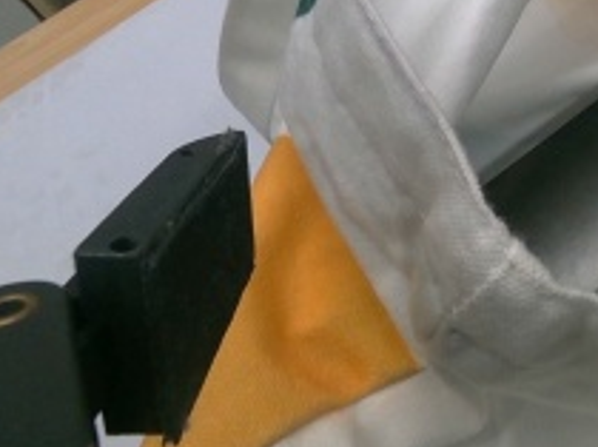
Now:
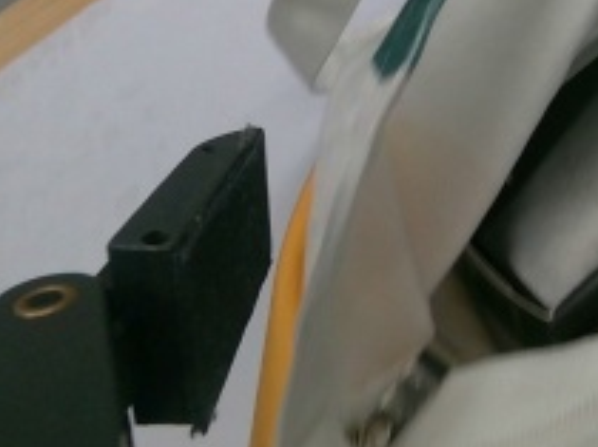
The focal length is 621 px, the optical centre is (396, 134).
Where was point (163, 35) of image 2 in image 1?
[126, 96]
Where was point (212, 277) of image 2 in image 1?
on the gripper
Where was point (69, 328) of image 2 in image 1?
on the gripper
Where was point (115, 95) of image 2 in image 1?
[73, 153]
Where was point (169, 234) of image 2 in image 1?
on the gripper
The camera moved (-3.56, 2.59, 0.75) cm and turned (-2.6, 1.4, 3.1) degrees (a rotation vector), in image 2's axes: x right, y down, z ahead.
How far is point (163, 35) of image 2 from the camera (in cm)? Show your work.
Match in image 1: (126, 96)
Lens distortion: small
Without the rotation = (126, 96) rotated by (2.6, -1.4, -3.1) degrees = (104, 82)
Disparity in x = 104 − 163 = -59 px
Pixels from centre = 104 − 396 = -292 px
Depth = (focal length × move right − pixels from centre × move ahead) / disparity = (621 × (-3.56) − (-292) × 0.75) / (-59) = (-2210.76 − (-219)) / (-59) = -1991.76 / (-59) = 33.8 cm
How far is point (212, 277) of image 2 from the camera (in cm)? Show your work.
Match in image 1: it moves with the camera, so can't triangulate
Estimated depth ≈ 7.6 cm
